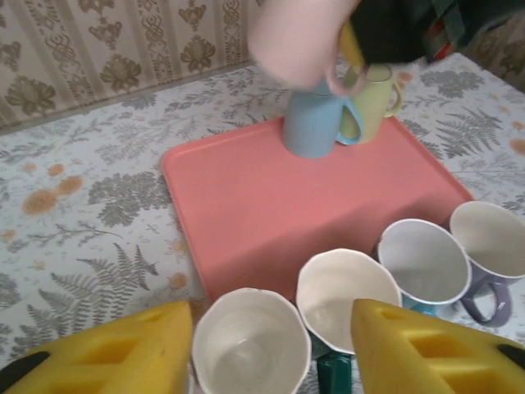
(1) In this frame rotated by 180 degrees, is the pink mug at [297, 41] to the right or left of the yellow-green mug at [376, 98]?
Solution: Right.
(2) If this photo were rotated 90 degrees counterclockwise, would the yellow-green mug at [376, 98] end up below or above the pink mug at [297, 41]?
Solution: Above.
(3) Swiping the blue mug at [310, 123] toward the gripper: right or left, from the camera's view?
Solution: Left.
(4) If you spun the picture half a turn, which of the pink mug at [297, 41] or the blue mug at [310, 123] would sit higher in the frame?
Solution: The blue mug.
